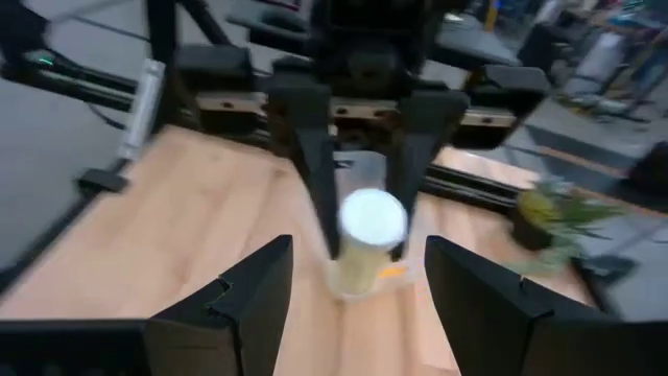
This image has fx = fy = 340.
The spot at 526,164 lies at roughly 2.572 m from the camera.
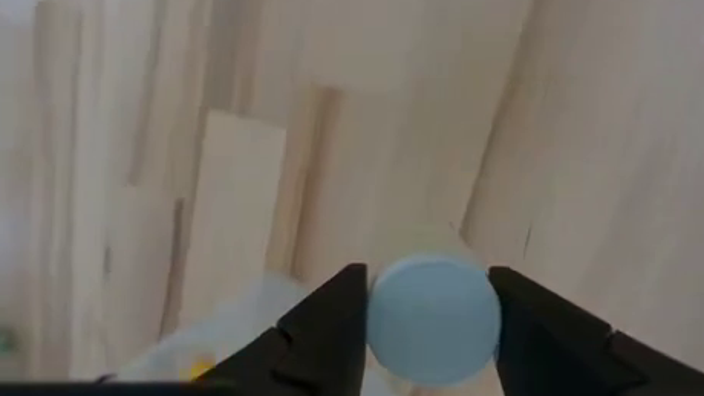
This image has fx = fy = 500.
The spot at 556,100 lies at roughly 0.208 m from the camera.
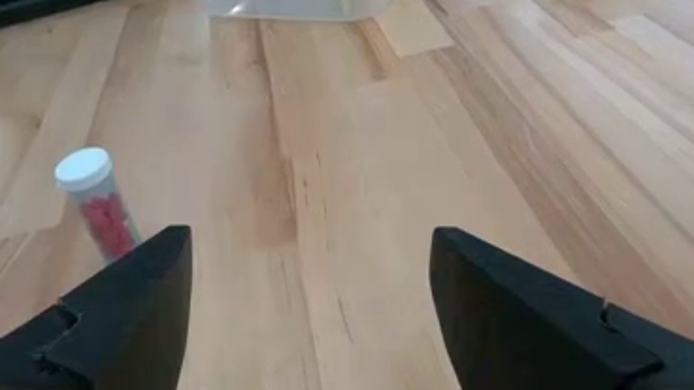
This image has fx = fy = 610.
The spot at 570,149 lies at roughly 0.328 m from the camera.
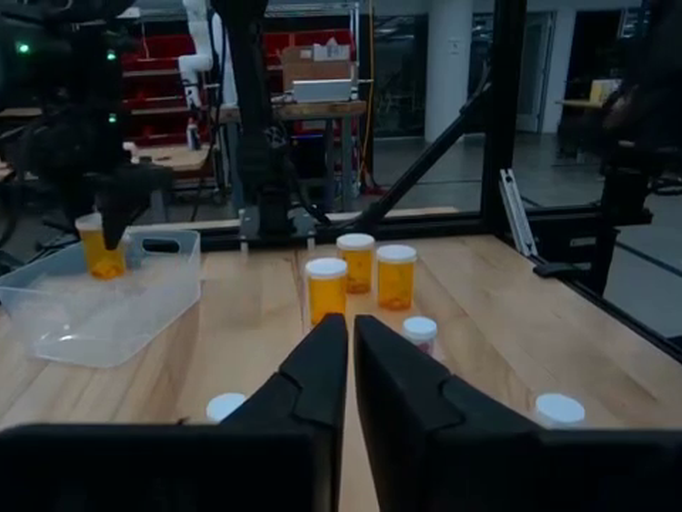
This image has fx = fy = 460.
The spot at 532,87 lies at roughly 5.293 m from the camera.
